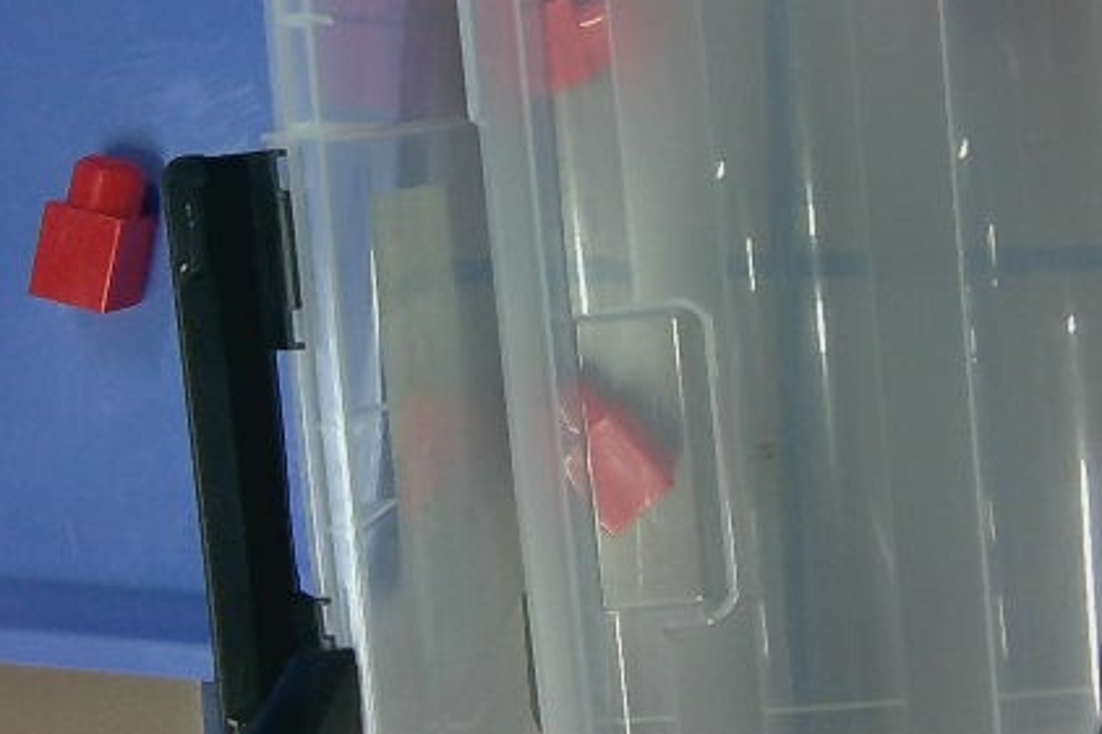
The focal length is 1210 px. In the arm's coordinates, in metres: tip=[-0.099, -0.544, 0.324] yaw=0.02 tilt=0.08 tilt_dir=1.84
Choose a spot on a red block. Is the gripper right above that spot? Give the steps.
Red block: at (95, 236)
Going straight down, the gripper lands at: (683, 350)
Offset right in the picture ≈ -0.220 m
Offset up in the picture ≈ 0.051 m
Picture right, in the arm's axes = (cos(yaw), sin(yaw)) = (cos(0.02), sin(0.02)) = (1.000, 0.020)
Picture up, in the arm's axes = (-sin(yaw), cos(yaw)) = (-0.020, 1.000)
Move = offset right × picture right + offset up × picture up = -0.220 × (1.000, 0.020) + 0.051 × (-0.020, 1.000) = (-0.221, 0.047) m
New position = tip + move = (-0.099, -0.544) + (-0.221, 0.047) = (-0.320, -0.497) m
Length of the move = √((-0.221)² + 0.047²) = 0.226 m
Lined up (within 0.02 m)? 0.226 ≥ 0.02, so no
